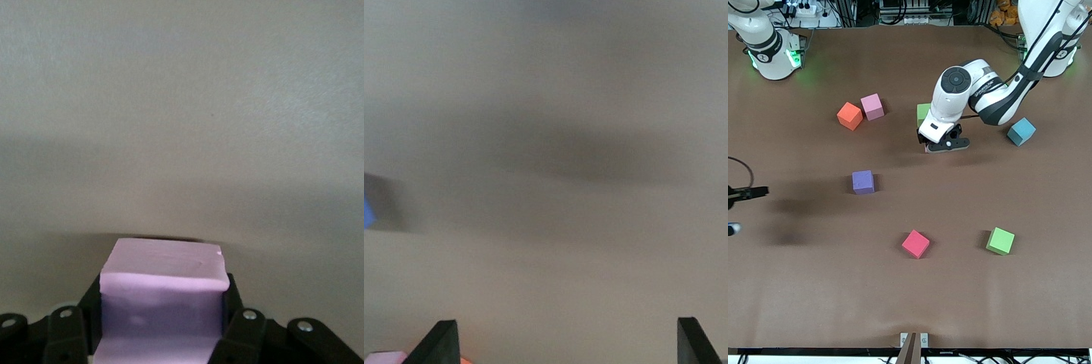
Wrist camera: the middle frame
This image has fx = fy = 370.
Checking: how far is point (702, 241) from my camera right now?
28.7 cm.
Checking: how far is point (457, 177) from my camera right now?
34.1 cm.
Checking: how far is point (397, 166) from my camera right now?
35.9 cm.
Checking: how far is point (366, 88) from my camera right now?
32.6 cm.
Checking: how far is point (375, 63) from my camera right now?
31.0 cm.
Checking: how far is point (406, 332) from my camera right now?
51.1 cm.
